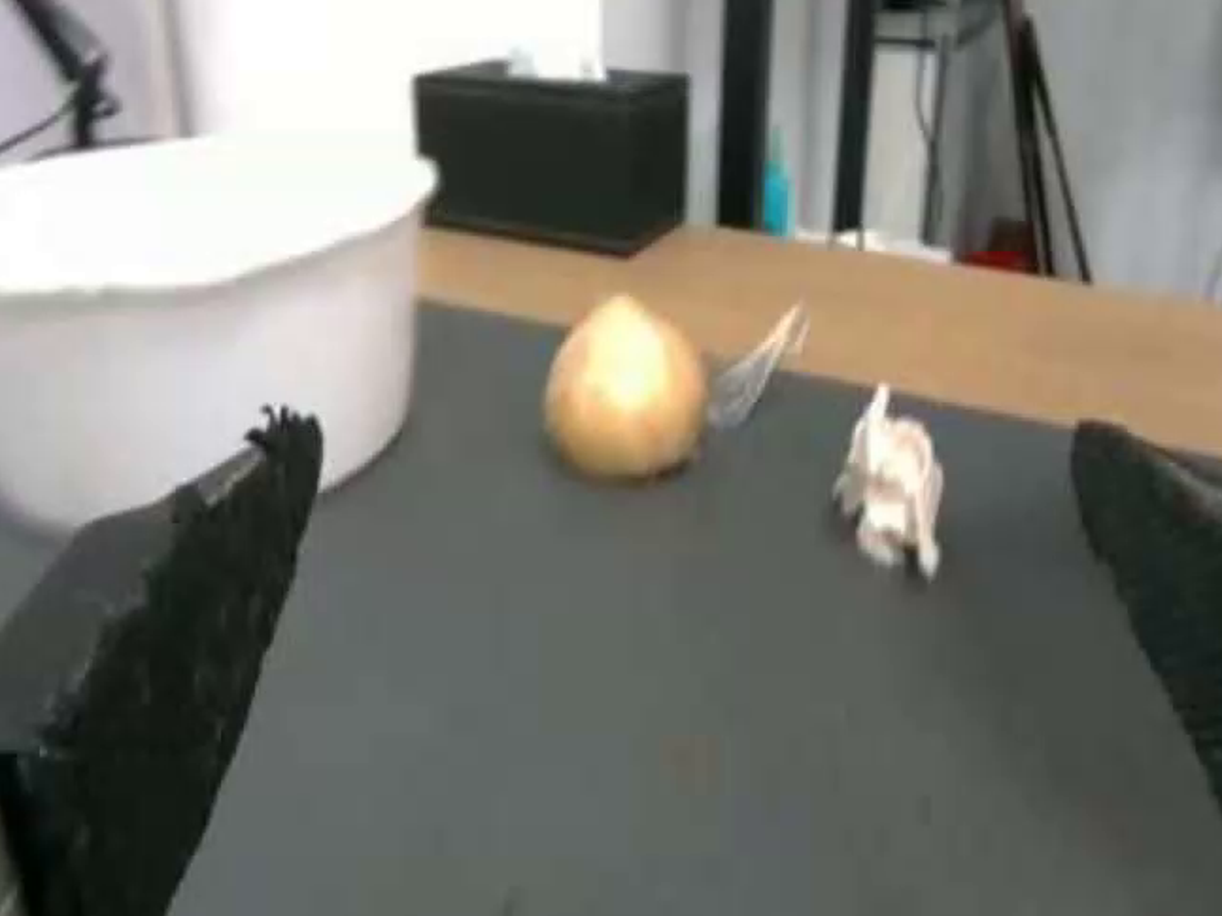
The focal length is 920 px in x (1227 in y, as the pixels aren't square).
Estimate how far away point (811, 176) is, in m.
1.49
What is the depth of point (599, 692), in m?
0.31
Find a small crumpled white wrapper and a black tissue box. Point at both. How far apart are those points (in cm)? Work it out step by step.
Small crumpled white wrapper: at (892, 482), depth ≈ 36.8 cm
Black tissue box: at (550, 153), depth ≈ 76.3 cm
Difference in the image plane ≈ 25.8 cm
Depth difference = 76.3 − 36.8 = 39.5 cm
Straight-line distance = √(difference in the image plane² + depth difference²) = √(25.8² + 39.5²) = 47.2 cm
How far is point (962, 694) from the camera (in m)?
0.31
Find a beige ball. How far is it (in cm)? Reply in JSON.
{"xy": [624, 390], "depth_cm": 41.4}
